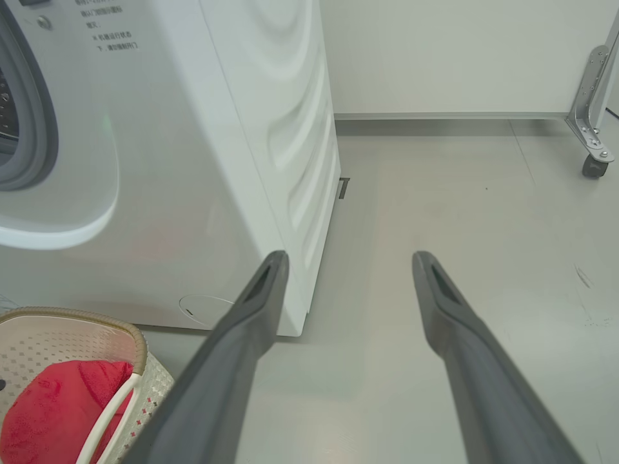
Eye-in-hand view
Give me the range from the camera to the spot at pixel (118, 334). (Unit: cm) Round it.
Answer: 44cm
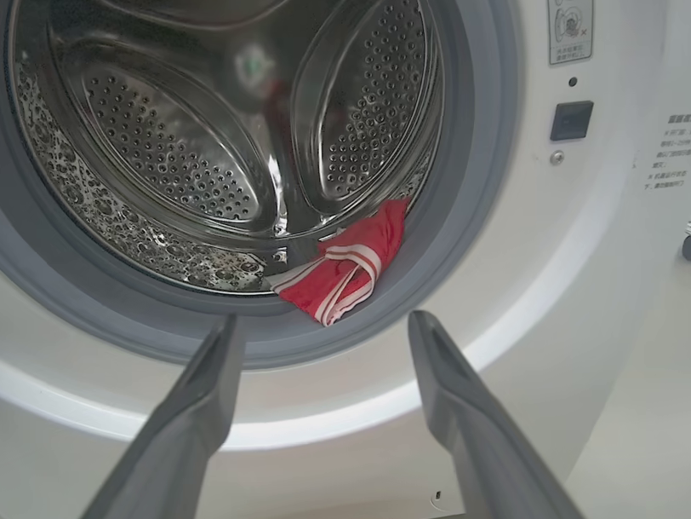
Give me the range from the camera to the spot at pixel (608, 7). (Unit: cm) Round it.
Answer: 22cm
